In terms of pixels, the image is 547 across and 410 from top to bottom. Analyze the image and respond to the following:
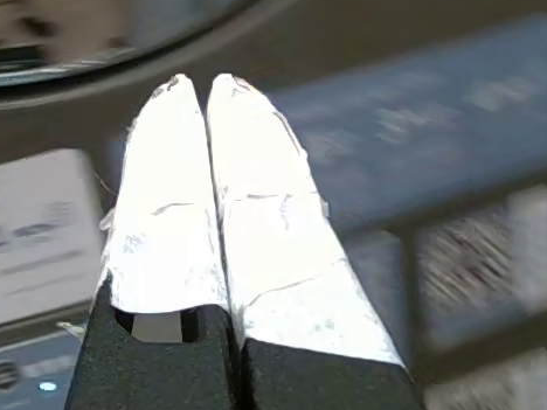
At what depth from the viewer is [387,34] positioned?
47.0 centimetres

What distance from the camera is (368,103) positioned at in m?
0.482

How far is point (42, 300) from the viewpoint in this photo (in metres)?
0.437

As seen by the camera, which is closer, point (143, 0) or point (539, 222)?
point (143, 0)

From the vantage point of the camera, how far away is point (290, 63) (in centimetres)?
44.9

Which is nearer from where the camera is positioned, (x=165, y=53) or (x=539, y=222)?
(x=165, y=53)

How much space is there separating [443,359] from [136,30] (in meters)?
0.338

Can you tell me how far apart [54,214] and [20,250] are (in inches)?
1.14

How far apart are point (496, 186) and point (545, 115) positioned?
0.058 metres

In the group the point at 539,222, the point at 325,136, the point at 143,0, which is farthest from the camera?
the point at 539,222

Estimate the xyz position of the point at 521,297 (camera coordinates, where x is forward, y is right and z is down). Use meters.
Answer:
(0.602, 0.177, 0.066)

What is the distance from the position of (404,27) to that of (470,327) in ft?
0.771

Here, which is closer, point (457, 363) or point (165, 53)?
point (165, 53)

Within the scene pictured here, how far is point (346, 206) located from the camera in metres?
0.501

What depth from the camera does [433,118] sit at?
0.507 m

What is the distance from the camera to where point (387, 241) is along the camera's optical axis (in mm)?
525

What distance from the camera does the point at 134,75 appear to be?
0.410 meters

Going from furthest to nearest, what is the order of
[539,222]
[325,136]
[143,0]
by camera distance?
[539,222] → [325,136] → [143,0]

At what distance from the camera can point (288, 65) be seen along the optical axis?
44.9 cm

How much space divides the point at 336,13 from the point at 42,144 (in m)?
0.188

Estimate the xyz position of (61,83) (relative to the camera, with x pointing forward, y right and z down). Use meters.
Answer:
(0.395, -0.116, -0.065)

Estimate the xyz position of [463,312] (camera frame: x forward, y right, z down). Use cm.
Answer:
(58.1, 13.1, 7.5)

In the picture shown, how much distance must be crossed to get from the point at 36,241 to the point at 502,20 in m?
0.321
